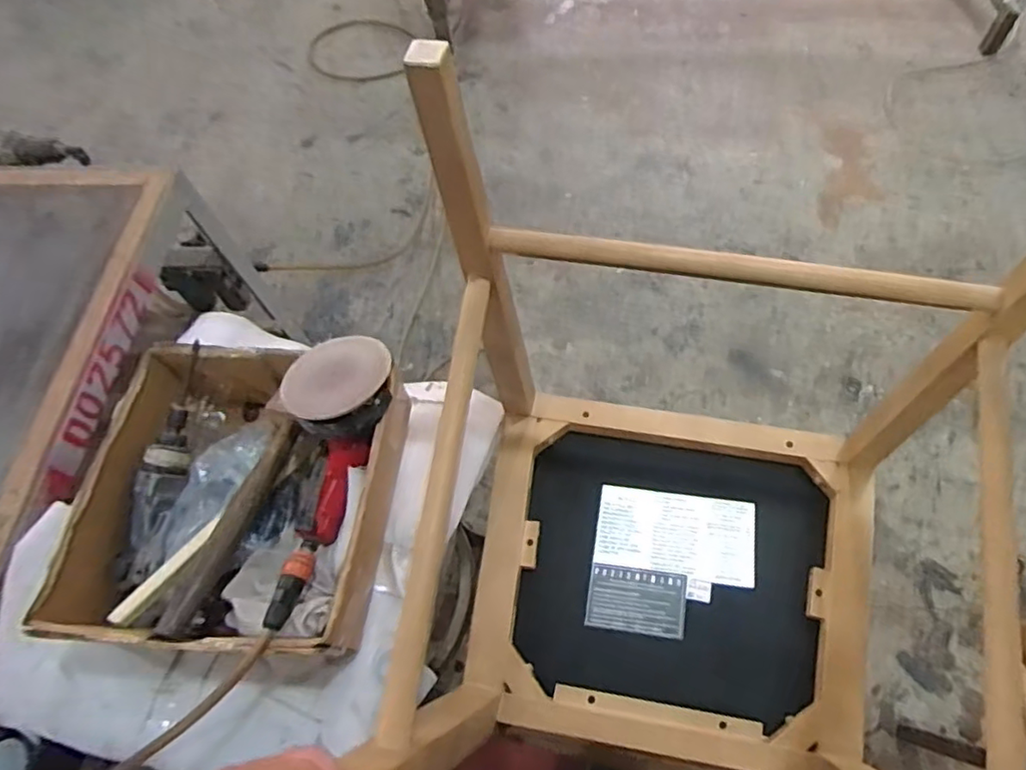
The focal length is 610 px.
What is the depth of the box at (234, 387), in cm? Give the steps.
Endpoints: (28, 634), (406, 395)
Physical span ~ 49.9 cm
Apparent span = sqrt((406 - 28)**2 + (634 - 395)**2) = 447 px
Distance from the camera = focal length * physical span / apparent span = 610 * 49.9 / 447 = 68.1 cm
